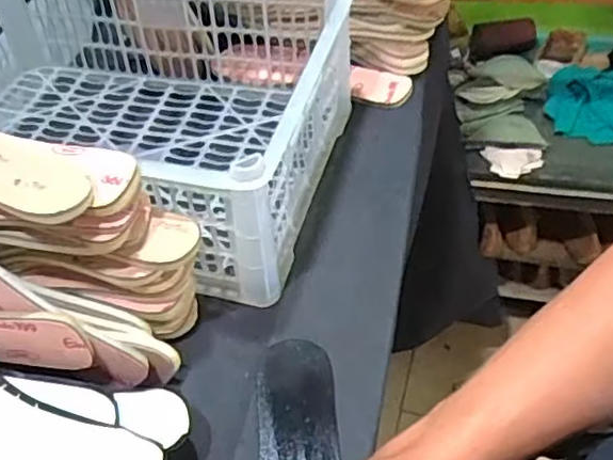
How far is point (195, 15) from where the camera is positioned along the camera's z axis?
0.774 meters

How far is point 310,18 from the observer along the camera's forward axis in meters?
0.789

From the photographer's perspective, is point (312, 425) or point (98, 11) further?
point (98, 11)

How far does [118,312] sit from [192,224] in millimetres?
92

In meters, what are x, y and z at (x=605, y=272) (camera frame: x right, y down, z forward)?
(0.168, 0.025, 0.401)

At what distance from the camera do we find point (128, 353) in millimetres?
493

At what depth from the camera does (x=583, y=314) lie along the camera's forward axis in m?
0.393

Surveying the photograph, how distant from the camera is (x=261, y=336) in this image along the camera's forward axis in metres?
0.564

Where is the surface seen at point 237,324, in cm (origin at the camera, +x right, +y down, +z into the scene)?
(-6.0, 8.2, 57.6)

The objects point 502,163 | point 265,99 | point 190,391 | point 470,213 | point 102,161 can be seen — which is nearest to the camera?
point 102,161

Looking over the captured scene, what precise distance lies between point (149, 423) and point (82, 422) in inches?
1.88

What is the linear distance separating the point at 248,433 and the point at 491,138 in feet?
2.489

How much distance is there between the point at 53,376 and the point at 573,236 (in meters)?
0.966

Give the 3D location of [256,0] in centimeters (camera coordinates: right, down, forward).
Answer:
(-5.5, -24.5, 73.9)

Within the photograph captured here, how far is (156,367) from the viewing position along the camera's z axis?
509mm

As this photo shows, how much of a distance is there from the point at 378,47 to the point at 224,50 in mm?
186

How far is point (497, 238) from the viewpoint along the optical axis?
1.234 metres

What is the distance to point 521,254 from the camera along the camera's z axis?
4.185 ft

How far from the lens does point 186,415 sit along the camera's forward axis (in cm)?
46.9

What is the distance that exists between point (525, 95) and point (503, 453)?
89.8 cm

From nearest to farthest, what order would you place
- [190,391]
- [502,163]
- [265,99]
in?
[190,391] → [265,99] → [502,163]

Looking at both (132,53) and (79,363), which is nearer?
(79,363)

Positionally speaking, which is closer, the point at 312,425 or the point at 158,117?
the point at 312,425
